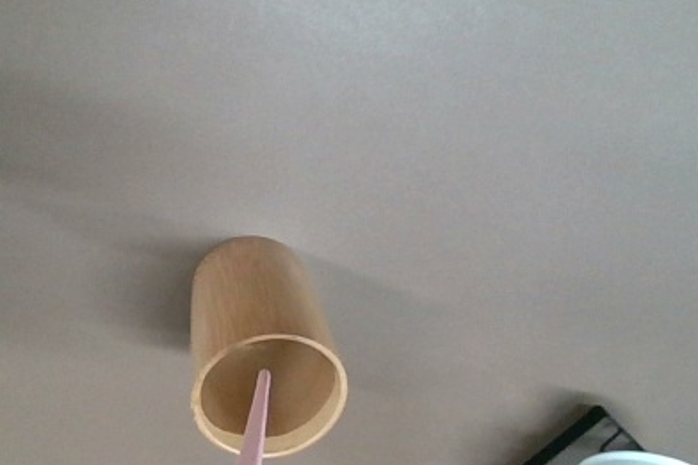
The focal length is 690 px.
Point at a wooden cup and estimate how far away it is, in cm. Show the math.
Location: (259, 319)
Edge pixels: (191, 346), (333, 346)
Apparent size = 333 - 191 = 142 px
Physical size: about 7.9 cm
Depth = focal length * physical size / apparent size = 690 * 7.9 / 142 = 38.4 cm
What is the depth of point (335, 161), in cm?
44.1
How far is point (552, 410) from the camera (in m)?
0.551
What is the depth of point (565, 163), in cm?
46.1
